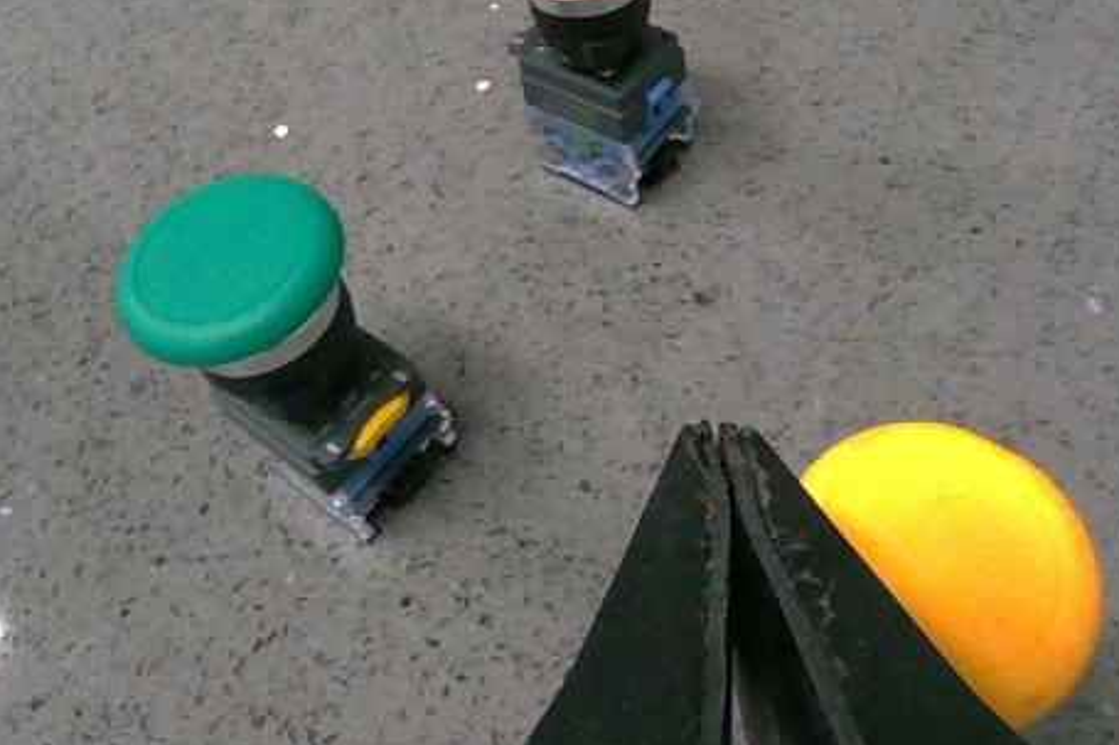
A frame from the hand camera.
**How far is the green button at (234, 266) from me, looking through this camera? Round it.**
About 17 centimetres

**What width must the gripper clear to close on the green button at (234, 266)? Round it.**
About 4 centimetres

